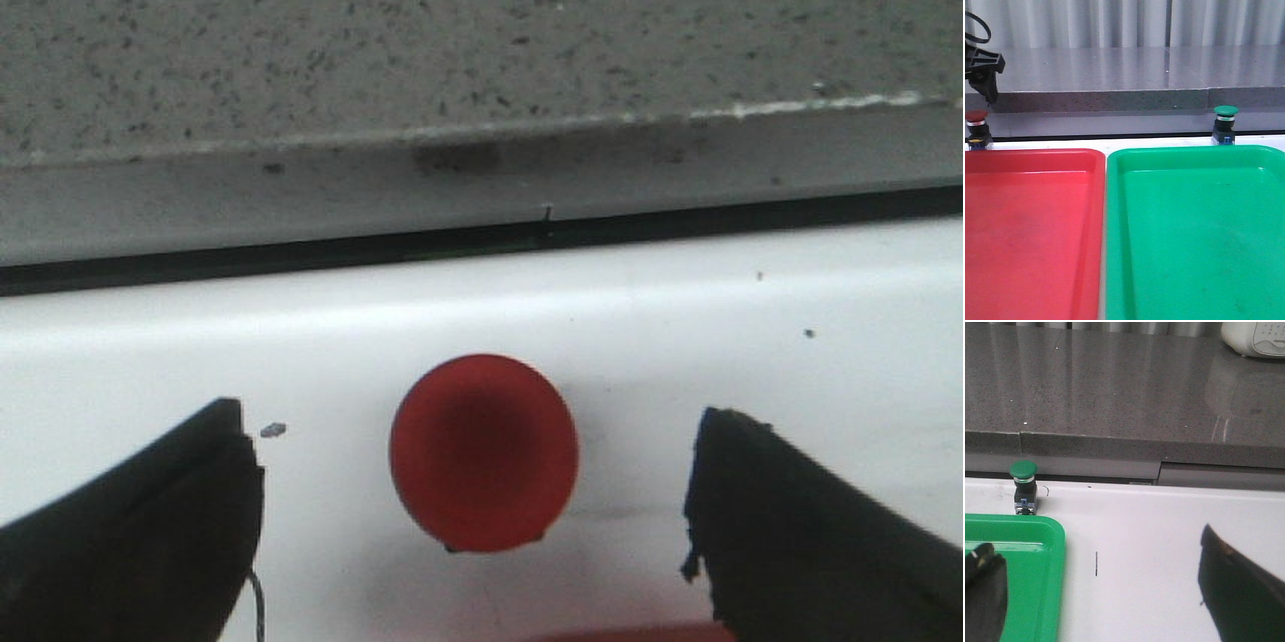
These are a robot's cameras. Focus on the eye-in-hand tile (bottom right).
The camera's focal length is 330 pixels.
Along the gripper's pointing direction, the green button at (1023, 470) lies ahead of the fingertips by 33 cm.
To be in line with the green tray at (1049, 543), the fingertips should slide 6 cm left.
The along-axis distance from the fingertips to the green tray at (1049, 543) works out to 28 cm.
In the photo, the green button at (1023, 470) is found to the left of the gripper.
